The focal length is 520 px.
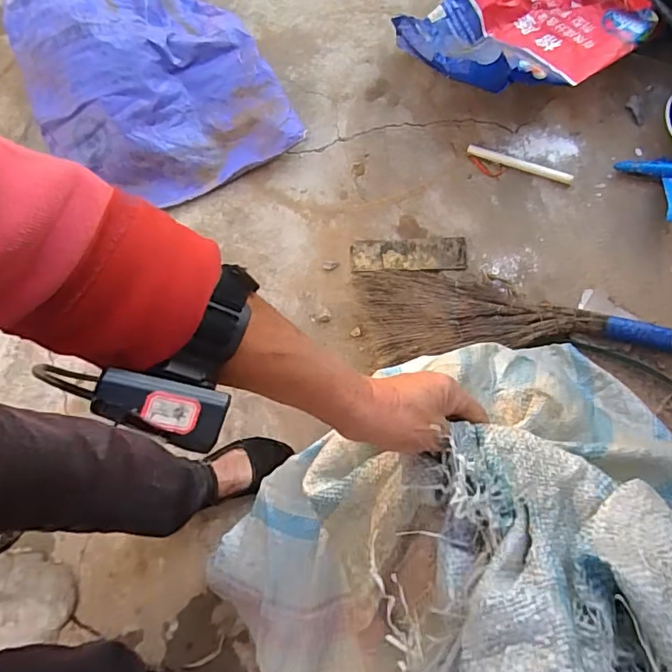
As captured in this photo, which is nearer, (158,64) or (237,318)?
(237,318)

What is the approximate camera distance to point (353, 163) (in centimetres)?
115.2

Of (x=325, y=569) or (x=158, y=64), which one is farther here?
(x=158, y=64)

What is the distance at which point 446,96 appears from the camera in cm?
114.0

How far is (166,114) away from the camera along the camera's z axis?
1.156 metres

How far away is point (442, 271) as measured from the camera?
103.5cm

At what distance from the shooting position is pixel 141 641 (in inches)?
38.59

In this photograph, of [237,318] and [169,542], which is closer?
[237,318]

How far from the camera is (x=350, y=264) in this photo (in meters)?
1.082

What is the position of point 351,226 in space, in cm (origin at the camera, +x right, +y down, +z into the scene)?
(4.0, -24.3, 110.8)

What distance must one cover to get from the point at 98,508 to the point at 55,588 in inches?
17.53

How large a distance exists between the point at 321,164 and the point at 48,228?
3.243ft

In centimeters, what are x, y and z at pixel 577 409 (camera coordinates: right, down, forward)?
(25.7, 7.6, 53.0)

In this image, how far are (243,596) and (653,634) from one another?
25.35 inches

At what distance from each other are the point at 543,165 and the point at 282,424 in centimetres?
77.5

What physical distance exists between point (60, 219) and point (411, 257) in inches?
33.43

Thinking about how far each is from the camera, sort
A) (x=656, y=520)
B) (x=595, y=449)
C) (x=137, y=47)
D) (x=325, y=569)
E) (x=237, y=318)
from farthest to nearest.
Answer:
(x=137, y=47)
(x=325, y=569)
(x=595, y=449)
(x=656, y=520)
(x=237, y=318)

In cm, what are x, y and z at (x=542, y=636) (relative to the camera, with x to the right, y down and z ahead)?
(10.9, 15.2, 28.1)

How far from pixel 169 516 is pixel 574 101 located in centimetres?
115.1

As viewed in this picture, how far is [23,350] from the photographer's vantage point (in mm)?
1144

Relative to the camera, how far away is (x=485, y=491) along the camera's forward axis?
1.190 feet

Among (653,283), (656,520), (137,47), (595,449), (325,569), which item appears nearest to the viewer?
(656,520)

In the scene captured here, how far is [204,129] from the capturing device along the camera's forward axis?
1.190 metres
